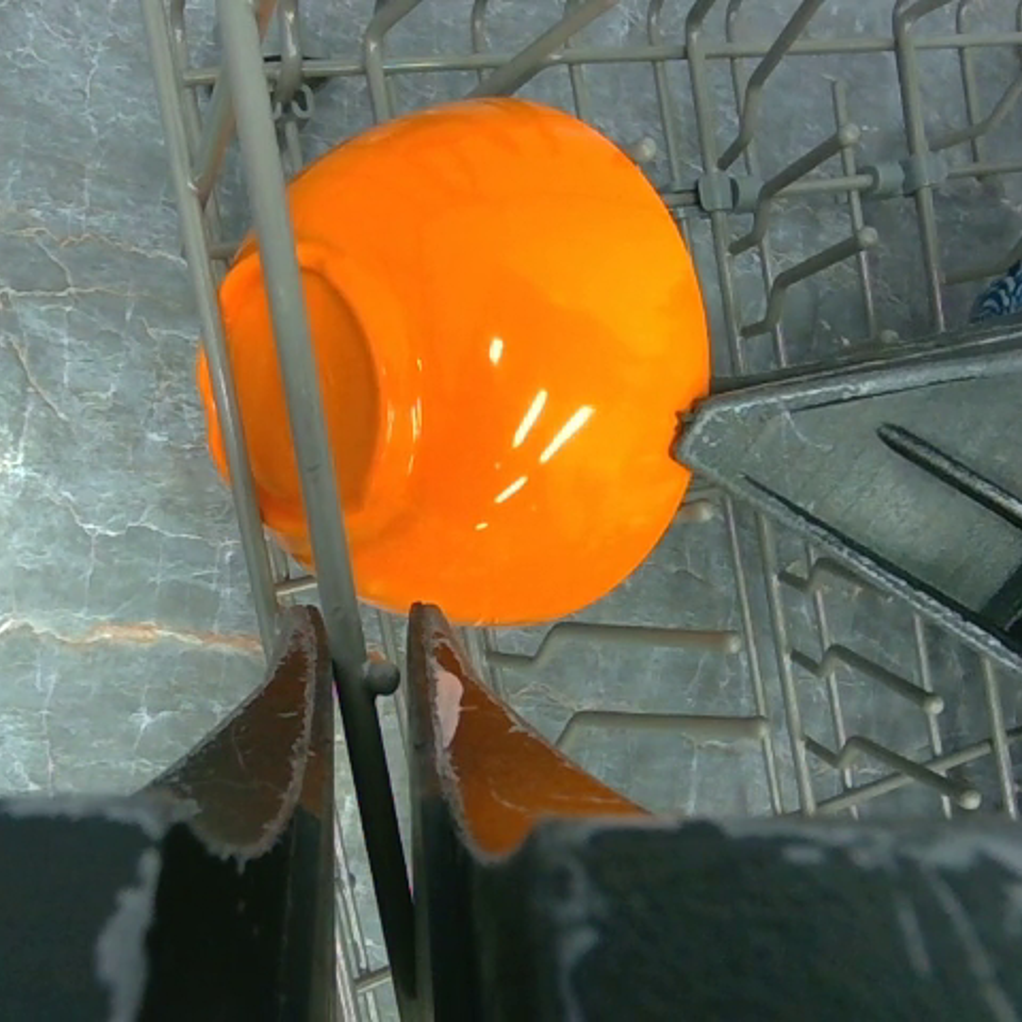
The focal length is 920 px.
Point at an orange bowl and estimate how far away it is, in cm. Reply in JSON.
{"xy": [501, 286], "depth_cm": 15.7}
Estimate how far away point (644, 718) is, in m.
0.314
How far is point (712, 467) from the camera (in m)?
0.169
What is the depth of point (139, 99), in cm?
26.6
